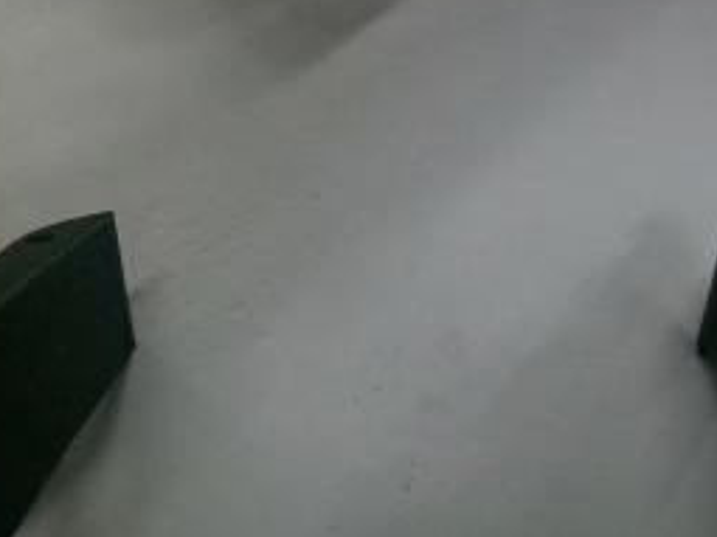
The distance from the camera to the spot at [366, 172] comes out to 11.3 centimetres.
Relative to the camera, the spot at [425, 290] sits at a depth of 10.4 centimetres.
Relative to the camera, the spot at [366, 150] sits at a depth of 11.5 centimetres.
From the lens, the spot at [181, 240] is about 10.7 centimetres away.
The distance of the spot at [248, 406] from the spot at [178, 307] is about 2.1 centimetres.
